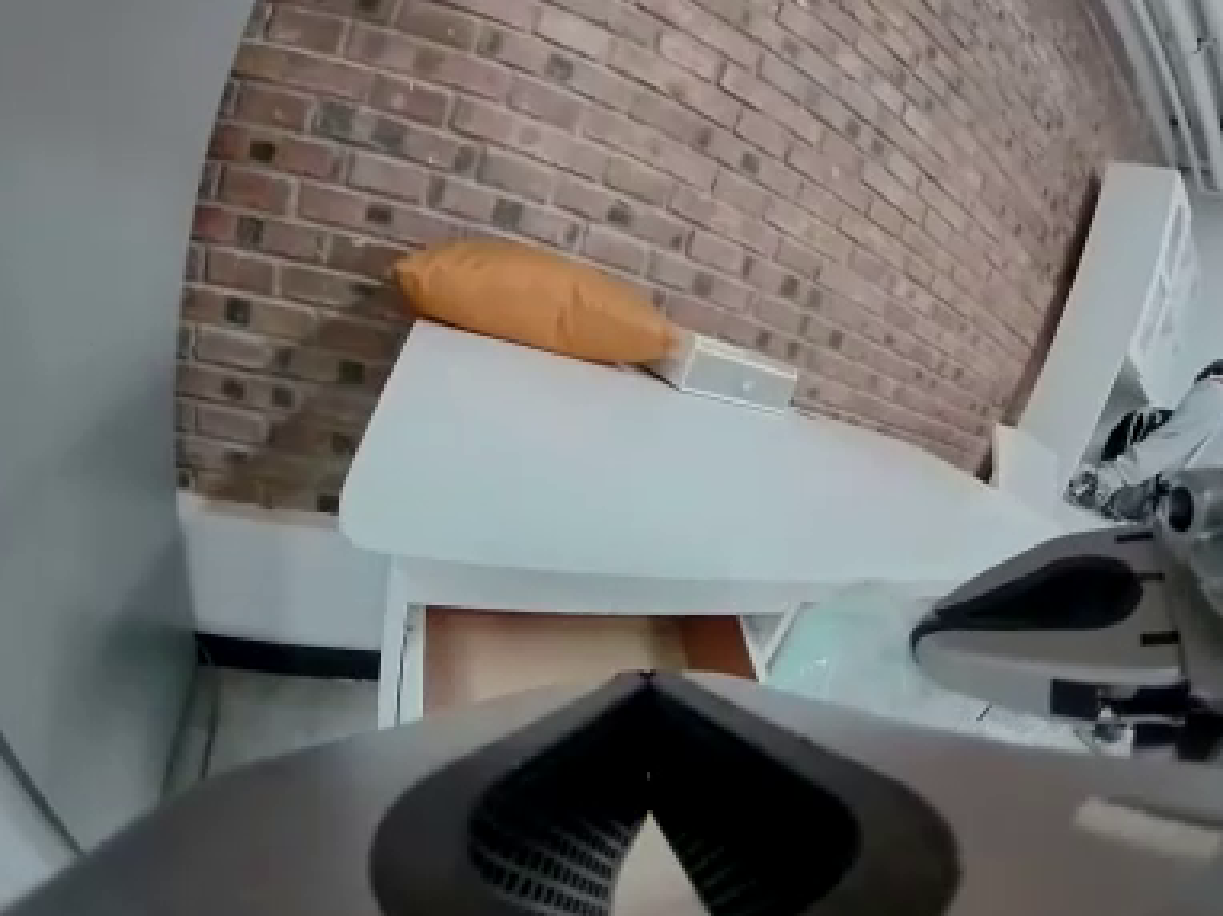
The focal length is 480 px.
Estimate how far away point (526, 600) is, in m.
0.30
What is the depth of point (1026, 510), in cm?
92.0
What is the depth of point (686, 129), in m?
0.74
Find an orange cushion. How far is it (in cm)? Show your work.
Pixel: (491, 286)
Edges: (399, 263), (672, 332)
Size in pixels = √((672 − 399)² + (332 − 263)²) = 282 px
True size ≈ 36.2 cm
Depth = focal length × true size / size in pixels = 480 × 36.2 / 282 = 61.6 cm
